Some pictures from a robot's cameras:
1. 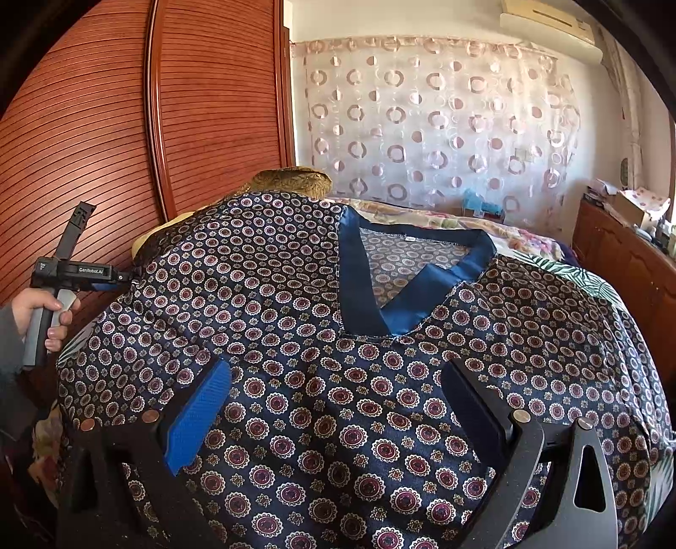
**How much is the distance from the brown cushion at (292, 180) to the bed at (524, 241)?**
112.4 centimeters

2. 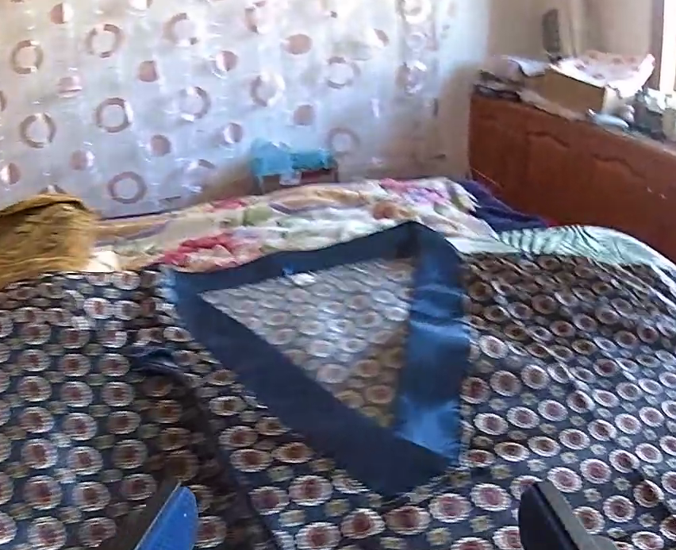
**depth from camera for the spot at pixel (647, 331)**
29.9 centimeters

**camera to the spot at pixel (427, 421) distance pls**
23.2 centimeters

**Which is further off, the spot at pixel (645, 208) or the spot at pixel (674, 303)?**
the spot at pixel (645, 208)

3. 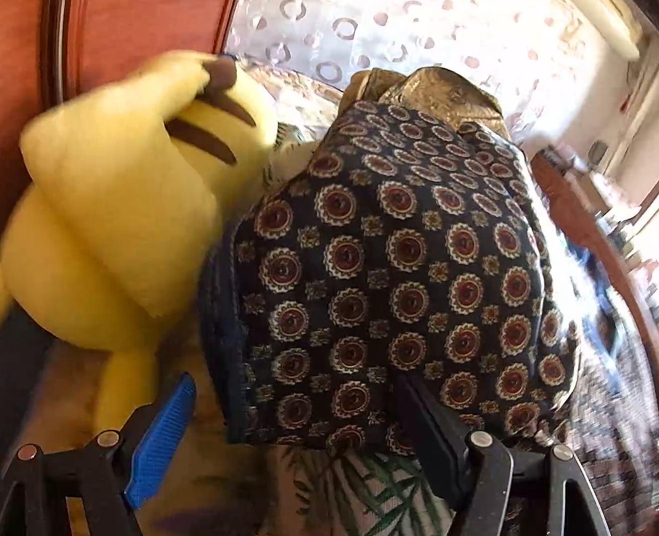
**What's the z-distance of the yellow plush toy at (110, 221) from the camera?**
16.2 centimeters

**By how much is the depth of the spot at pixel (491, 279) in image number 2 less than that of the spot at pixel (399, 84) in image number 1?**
109.2 centimeters

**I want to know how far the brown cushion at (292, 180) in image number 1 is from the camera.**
46.4 centimeters

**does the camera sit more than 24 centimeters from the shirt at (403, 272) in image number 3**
no

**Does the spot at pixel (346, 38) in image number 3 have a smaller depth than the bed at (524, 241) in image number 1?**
no

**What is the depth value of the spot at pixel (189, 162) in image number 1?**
73.6 centimeters

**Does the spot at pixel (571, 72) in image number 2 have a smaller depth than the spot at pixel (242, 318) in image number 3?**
no

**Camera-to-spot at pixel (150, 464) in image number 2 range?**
20.5 centimeters

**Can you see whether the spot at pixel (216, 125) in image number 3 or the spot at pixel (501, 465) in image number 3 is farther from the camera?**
the spot at pixel (216, 125) in image number 3

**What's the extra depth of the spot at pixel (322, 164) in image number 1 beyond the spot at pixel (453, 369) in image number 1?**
197.6 centimeters

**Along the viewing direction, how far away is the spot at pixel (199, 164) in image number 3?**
24.0 centimeters

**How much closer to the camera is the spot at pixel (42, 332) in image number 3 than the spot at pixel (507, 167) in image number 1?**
127.8 centimeters

